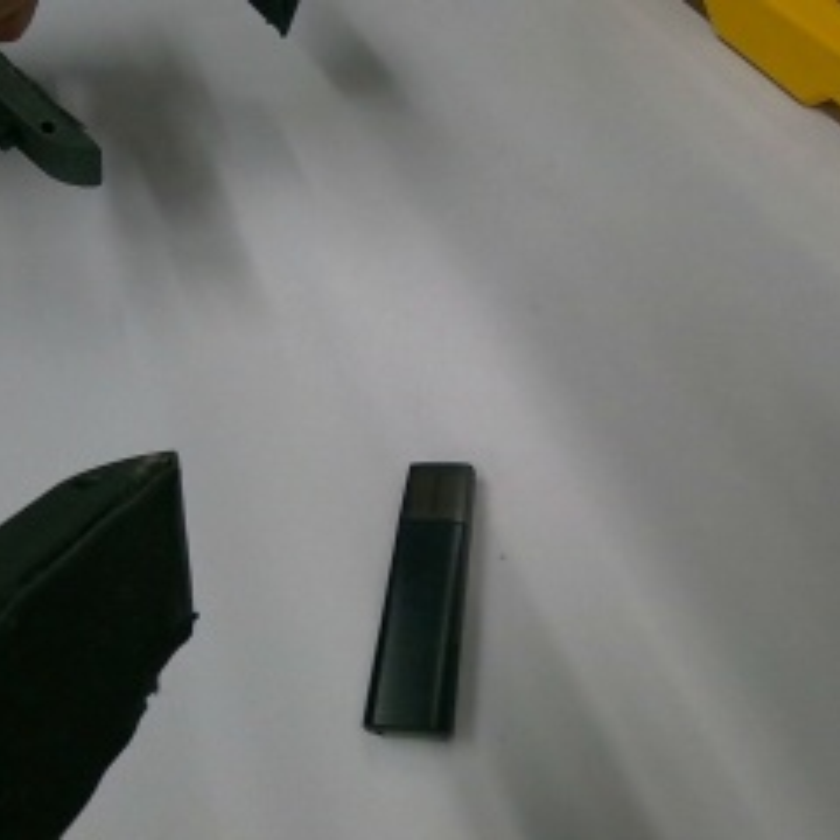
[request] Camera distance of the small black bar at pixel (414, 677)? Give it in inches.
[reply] That's 6.0in.
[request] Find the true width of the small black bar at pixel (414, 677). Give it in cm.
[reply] My estimate is 1.7cm.
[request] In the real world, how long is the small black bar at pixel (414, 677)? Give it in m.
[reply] About 0.060m, I think.
